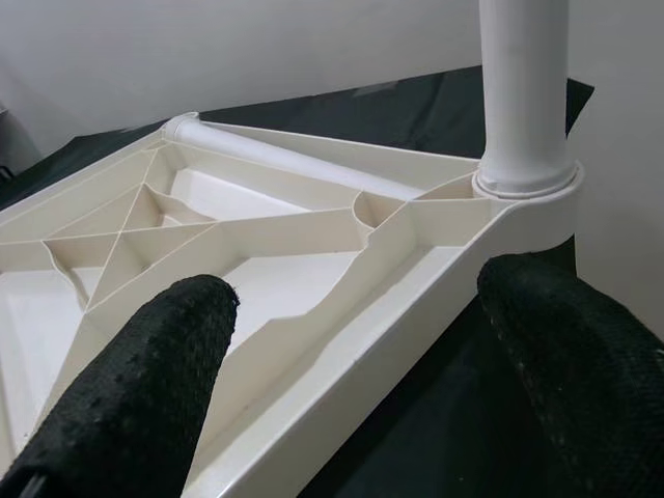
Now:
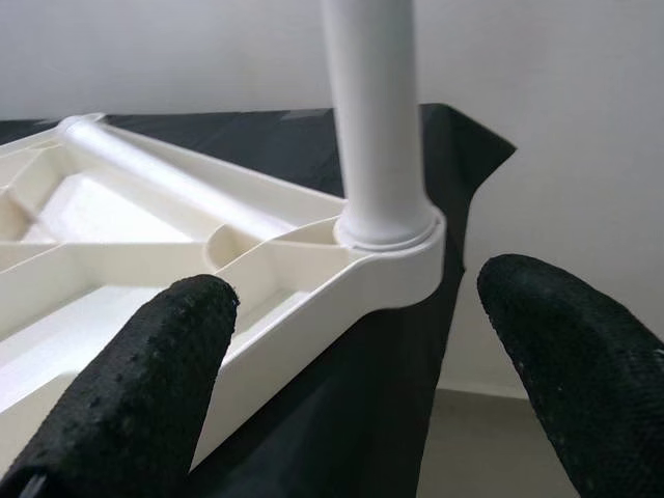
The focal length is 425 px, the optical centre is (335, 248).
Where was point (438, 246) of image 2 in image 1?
[582, 189]
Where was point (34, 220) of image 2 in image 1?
[165, 210]
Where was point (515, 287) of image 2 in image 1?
on the gripper
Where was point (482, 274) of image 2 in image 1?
on the gripper
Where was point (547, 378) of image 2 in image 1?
on the gripper
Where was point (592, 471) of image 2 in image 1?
on the gripper
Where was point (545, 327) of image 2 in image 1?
on the gripper
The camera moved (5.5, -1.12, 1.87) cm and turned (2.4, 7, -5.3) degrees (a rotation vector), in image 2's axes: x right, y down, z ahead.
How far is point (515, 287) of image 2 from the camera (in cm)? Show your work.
Match in image 1: it moves with the camera, so can't triangulate
Estimated depth ≈ 8.9 cm
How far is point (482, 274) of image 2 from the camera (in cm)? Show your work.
Match in image 1: it moves with the camera, so can't triangulate
Estimated depth ≈ 10.4 cm
